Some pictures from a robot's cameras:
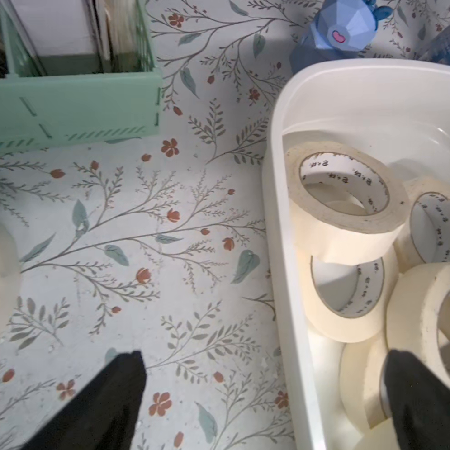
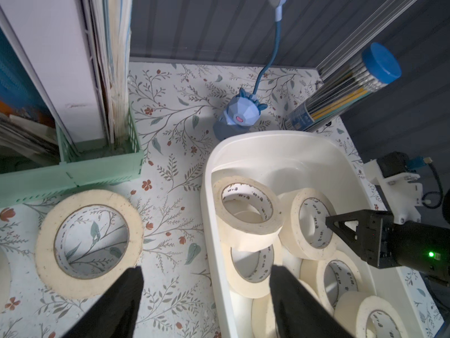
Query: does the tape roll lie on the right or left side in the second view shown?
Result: left
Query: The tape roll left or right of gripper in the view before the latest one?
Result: right
